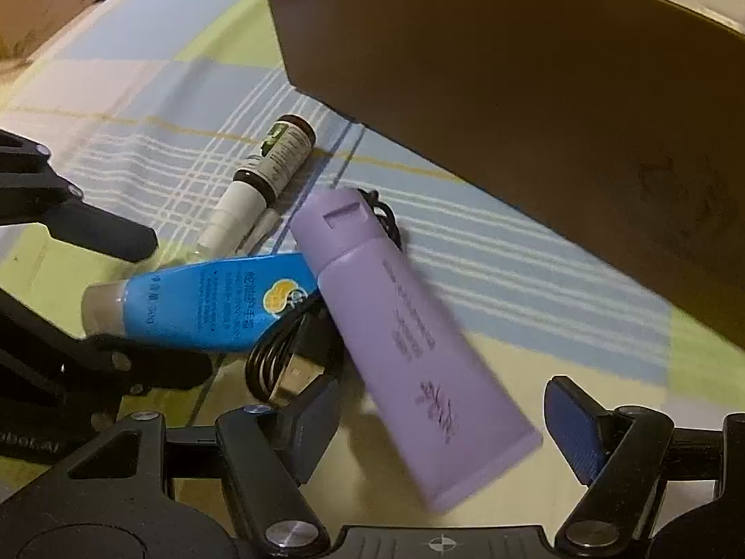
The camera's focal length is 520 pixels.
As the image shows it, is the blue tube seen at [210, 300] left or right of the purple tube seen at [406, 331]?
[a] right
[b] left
b
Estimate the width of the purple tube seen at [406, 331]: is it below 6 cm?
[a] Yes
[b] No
a
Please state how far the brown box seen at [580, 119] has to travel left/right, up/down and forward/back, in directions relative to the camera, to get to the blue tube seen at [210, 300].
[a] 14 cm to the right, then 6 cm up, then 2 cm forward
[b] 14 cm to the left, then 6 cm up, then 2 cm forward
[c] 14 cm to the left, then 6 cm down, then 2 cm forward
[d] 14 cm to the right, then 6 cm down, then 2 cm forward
c
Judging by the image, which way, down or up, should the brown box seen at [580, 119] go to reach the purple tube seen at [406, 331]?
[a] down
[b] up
a
